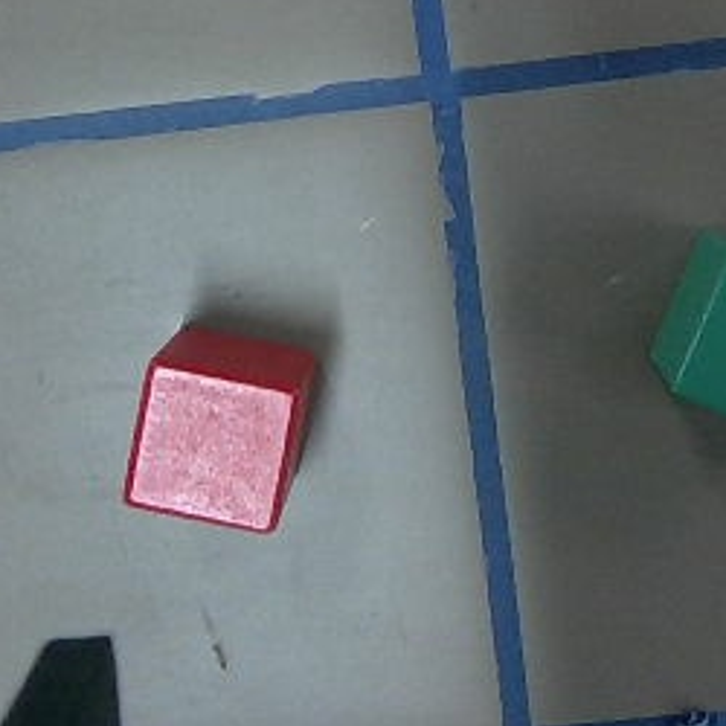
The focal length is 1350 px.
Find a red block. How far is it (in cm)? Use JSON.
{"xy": [216, 448], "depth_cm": 40.6}
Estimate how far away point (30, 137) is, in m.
0.447
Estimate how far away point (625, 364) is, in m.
0.454
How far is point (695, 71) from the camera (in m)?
0.440
